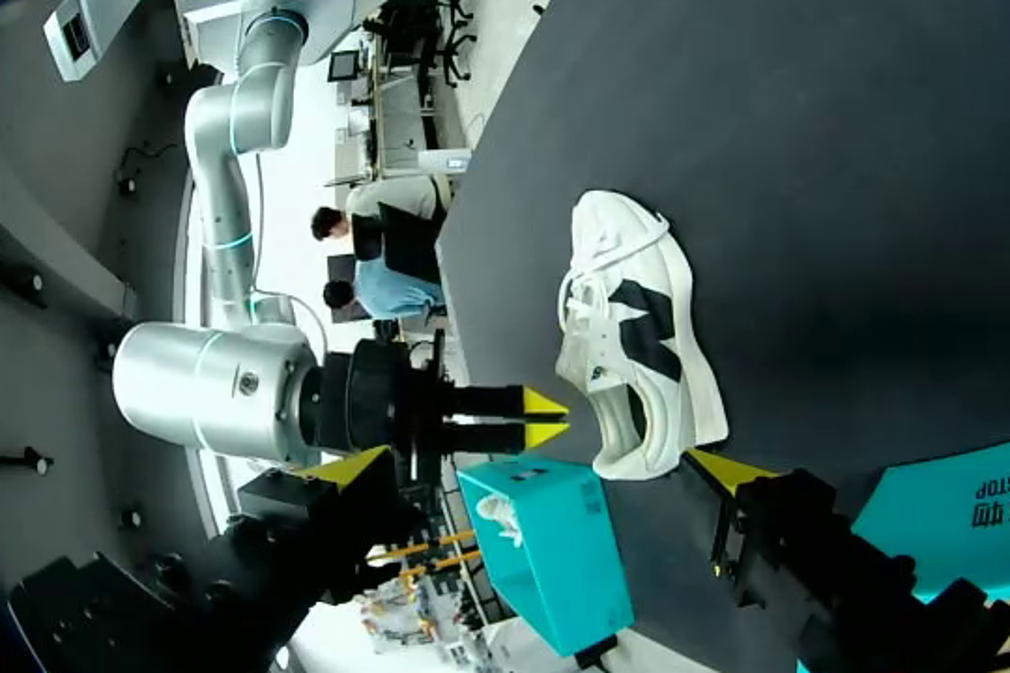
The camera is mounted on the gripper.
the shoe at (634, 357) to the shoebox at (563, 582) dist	38.5 cm
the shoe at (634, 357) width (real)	12.2 cm
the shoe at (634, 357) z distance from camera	32.0 cm
